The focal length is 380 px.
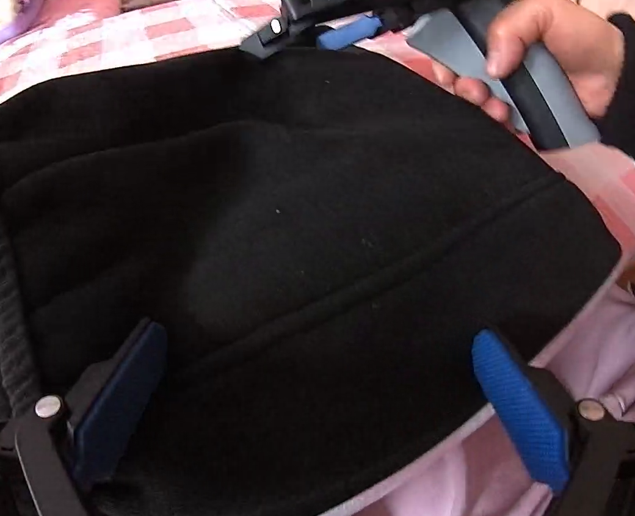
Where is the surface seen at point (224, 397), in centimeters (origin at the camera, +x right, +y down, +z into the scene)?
(-2.8, 4.3, 10.6)

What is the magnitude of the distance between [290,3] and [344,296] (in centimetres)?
14.3

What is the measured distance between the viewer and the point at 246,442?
99mm

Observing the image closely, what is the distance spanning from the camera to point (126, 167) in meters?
0.141

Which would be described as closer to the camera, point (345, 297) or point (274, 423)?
point (274, 423)

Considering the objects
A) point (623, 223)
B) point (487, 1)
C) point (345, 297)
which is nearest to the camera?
point (345, 297)

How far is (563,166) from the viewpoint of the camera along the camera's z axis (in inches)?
10.79

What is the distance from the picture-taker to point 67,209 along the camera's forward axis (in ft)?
0.417

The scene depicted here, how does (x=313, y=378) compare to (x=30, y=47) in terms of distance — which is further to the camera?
(x=30, y=47)

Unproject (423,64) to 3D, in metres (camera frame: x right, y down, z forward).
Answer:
(0.113, -0.204, 0.351)

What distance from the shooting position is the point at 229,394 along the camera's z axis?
0.107m

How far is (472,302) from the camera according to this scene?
13.0 centimetres

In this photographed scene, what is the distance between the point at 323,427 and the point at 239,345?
37 millimetres

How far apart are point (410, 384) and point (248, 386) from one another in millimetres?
50

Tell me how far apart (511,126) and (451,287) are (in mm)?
134

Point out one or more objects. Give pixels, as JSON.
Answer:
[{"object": "folded black pants", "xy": [264, 223]}]

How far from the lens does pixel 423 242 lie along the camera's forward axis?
0.140m

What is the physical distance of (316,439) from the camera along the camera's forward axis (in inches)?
4.02
